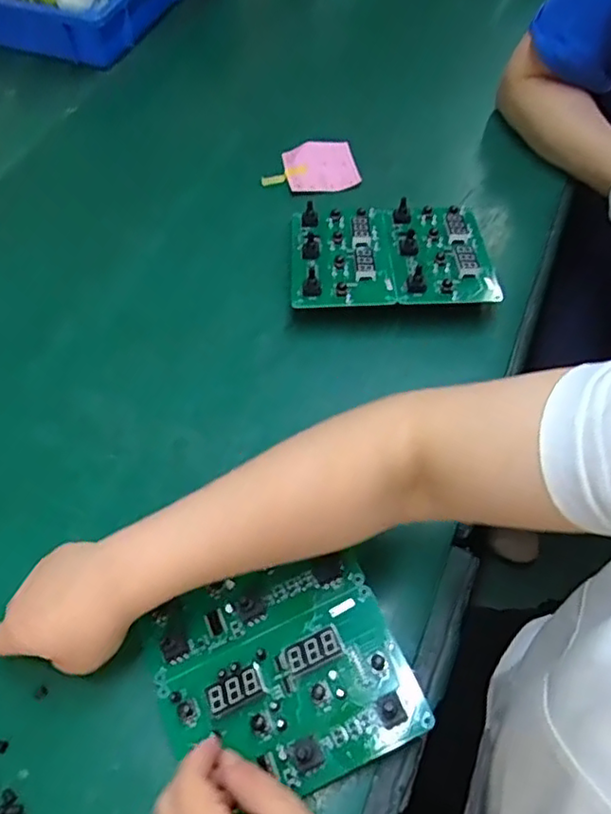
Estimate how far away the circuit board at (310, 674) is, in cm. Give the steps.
Edge pixels: (168, 739), (390, 629)
Real span ≈ 17.0 cm
Span in pixels = √((390 − 168)² + (739 − 629)²) = 248 px
Focal length ≈ 620 px
Distance from the camera = focal length × real span / span in pixels = 620 × 17.0 / 248 = 42.5 cm
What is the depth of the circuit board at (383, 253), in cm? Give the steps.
Edge pixels: (291, 263), (490, 257)
Real span ≈ 20.5 cm
Span in pixels = √((490 − 291)² + (263 − 257)²) = 199 px
Distance from the camera = focal length × real span / span in pixels = 620 × 20.5 / 199 = 63.9 cm
